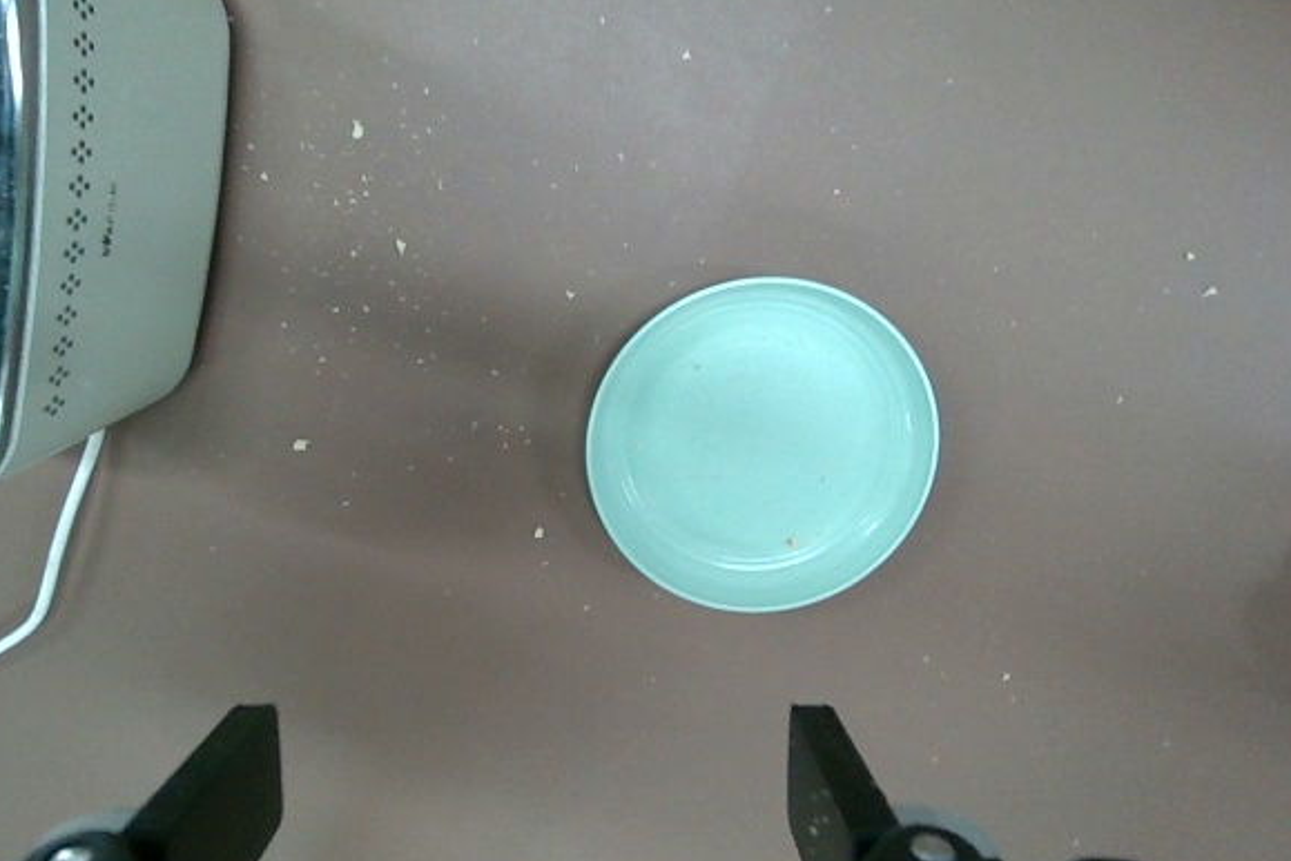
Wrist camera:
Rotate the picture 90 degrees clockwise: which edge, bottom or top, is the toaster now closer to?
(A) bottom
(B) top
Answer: (B)
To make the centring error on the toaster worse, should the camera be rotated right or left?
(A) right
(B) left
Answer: (A)
